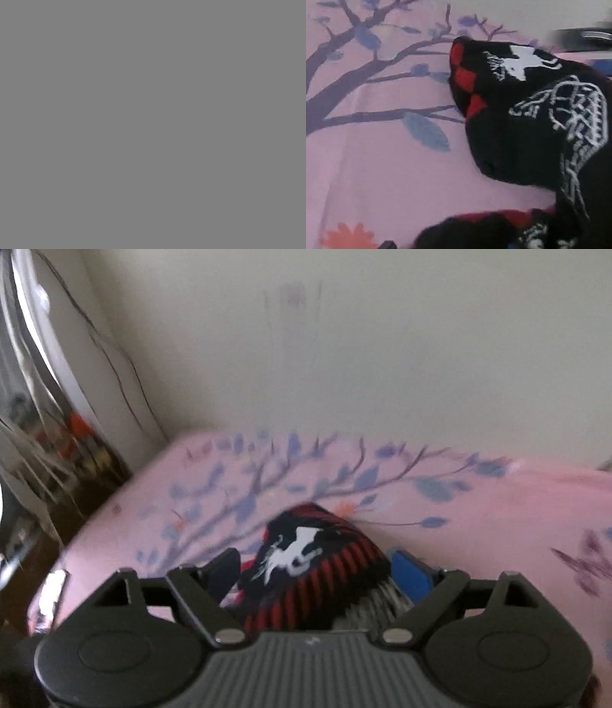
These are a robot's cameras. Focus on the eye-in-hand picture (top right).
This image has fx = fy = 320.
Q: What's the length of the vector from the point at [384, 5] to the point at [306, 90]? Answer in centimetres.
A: About 22.7 cm.
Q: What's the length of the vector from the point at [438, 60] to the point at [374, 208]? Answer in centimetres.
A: About 20.6 cm.
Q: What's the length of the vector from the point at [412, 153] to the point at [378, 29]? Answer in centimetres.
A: About 19.0 cm.
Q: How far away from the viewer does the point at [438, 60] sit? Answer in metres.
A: About 0.343 m.
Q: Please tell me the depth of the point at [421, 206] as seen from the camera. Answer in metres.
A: About 0.190 m.
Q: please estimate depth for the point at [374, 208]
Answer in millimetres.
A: About 175 mm.
